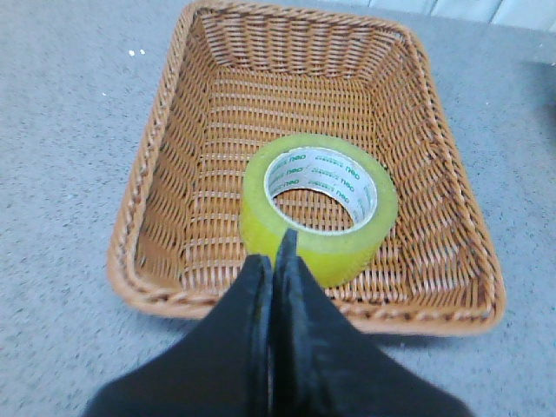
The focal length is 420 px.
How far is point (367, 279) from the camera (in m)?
0.315
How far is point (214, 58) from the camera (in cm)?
45.1
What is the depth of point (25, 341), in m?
0.269
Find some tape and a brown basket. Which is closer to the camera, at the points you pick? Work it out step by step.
Tape: pixel (317, 162), depth ~ 33.3 cm
Brown basket: pixel (255, 74), depth ~ 46.2 cm
Comparison: 33.3 < 46.2
Closer: tape
